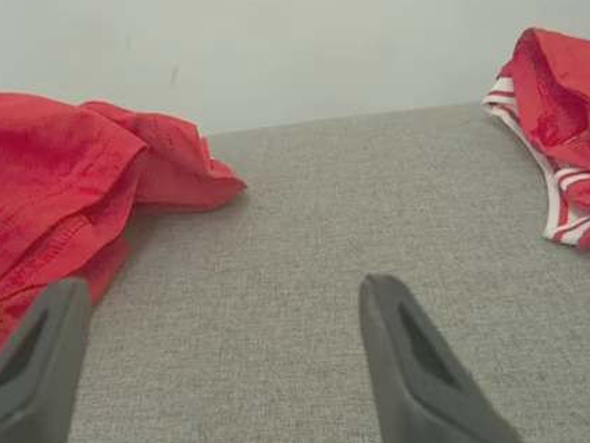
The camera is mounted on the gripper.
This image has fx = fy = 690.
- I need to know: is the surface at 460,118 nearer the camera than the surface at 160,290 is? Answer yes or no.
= no
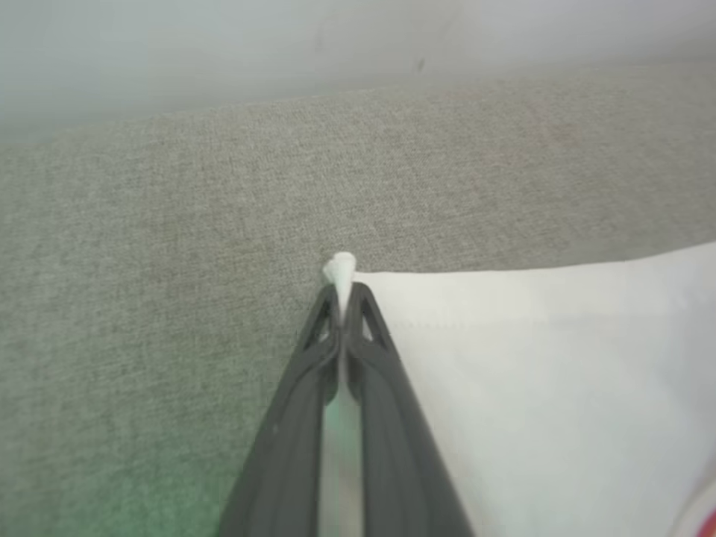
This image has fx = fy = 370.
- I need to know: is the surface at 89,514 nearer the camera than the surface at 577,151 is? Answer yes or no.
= yes
